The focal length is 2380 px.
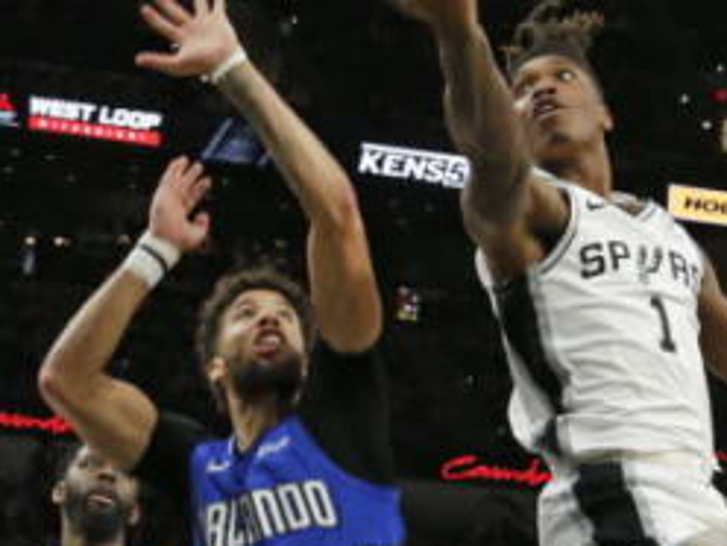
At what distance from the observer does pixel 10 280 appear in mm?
39673

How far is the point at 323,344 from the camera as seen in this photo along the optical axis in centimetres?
610

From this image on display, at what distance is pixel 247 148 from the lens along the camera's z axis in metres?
40.1

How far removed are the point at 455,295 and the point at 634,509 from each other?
132ft

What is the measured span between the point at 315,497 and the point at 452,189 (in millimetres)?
35620

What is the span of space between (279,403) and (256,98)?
877mm

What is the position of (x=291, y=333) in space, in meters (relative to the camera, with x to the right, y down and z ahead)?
(-0.19, 0.16, 6.22)

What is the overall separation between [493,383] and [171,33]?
3579 centimetres

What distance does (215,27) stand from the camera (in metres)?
5.93

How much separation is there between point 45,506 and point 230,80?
2983 cm

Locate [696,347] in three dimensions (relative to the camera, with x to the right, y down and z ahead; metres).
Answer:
(0.87, 0.20, 6.24)

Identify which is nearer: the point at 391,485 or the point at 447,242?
the point at 391,485

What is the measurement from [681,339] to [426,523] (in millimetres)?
35104

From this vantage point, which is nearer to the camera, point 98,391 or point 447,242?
point 98,391

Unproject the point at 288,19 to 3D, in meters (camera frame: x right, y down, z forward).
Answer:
(-1.40, -4.76, 44.86)

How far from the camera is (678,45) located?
4716 cm

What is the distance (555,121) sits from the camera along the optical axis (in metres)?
6.38

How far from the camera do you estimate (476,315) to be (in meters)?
45.4

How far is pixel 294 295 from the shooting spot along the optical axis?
250 inches

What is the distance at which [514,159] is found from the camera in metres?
5.68

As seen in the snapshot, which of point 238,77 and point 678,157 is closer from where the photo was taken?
point 238,77
